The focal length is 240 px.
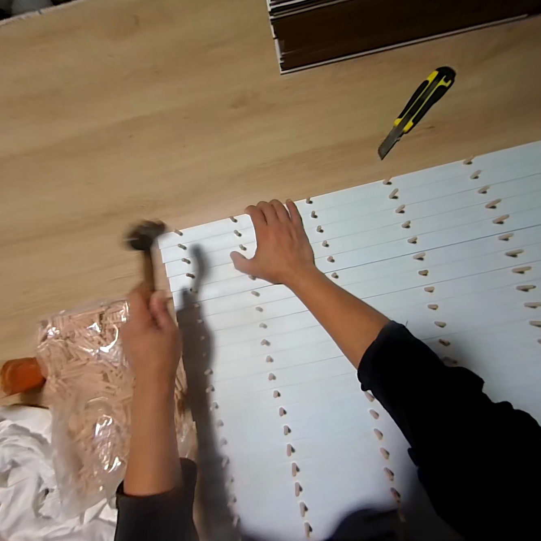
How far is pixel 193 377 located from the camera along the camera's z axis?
381 millimetres

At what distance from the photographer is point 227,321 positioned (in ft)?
1.273

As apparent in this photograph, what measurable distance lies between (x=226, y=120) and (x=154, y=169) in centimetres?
17.3

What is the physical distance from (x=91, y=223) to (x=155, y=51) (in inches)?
15.46

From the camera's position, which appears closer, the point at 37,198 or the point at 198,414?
the point at 198,414

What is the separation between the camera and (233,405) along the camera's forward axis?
0.373 meters

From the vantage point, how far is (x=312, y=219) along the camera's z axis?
0.396 metres

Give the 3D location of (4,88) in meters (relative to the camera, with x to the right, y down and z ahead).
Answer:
(-0.592, -0.404, 0.538)

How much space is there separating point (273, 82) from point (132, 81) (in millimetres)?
301

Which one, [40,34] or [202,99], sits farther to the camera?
[40,34]

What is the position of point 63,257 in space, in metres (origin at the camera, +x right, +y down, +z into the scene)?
(-0.415, -0.026, 0.486)

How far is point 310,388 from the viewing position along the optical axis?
0.364 metres

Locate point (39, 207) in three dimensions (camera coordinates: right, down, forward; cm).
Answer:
(-47.7, -13.0, 50.0)

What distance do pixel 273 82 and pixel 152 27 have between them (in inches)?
12.23

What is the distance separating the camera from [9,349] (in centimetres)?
45.0

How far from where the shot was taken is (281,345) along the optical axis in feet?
1.231

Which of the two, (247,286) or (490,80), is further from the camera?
(490,80)

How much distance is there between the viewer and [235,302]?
1.281 ft

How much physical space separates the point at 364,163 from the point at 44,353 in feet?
2.212

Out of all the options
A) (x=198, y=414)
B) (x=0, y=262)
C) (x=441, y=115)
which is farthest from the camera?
(x=0, y=262)

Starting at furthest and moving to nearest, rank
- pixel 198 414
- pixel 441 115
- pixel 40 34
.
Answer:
pixel 40 34 → pixel 441 115 → pixel 198 414

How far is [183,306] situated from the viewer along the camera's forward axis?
1.300 ft

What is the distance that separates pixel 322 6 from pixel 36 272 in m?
0.709
